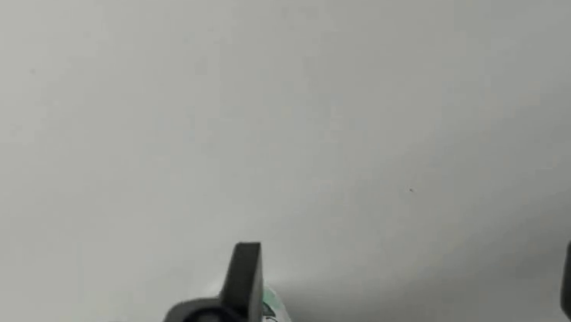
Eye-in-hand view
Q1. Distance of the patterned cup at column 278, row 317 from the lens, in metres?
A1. 0.410 metres

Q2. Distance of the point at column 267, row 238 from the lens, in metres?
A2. 0.404 metres

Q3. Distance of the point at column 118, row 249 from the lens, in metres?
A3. 0.394 metres

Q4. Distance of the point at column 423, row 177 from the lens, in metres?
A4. 0.403 metres

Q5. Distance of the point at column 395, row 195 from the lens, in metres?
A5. 0.405 metres

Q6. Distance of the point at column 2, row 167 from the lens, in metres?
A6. 0.371 metres

